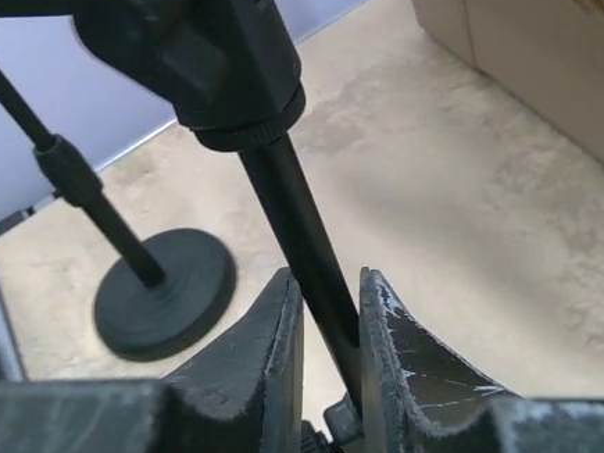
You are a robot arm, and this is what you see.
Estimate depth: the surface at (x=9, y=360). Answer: approximately 45.8 centimetres
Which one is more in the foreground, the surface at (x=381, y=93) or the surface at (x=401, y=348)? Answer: the surface at (x=401, y=348)
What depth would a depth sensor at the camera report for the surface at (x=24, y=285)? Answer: approximately 51.8 centimetres
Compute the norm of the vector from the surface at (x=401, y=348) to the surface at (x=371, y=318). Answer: approximately 1.5 centimetres
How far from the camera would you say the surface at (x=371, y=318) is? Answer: approximately 10.8 centimetres
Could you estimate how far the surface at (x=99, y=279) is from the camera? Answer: approximately 49.2 centimetres
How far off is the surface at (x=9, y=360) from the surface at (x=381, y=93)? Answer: approximately 36.8 centimetres
